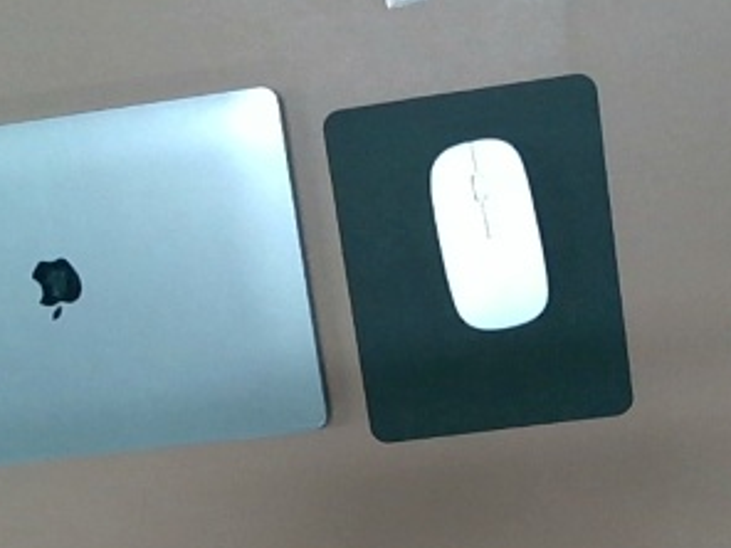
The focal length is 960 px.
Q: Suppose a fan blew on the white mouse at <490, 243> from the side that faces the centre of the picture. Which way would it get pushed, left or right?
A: Right
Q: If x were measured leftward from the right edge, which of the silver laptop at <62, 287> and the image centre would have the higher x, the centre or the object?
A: The object
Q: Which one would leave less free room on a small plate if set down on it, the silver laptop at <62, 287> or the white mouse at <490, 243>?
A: The silver laptop
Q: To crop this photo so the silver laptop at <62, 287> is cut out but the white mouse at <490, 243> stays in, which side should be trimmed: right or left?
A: Left
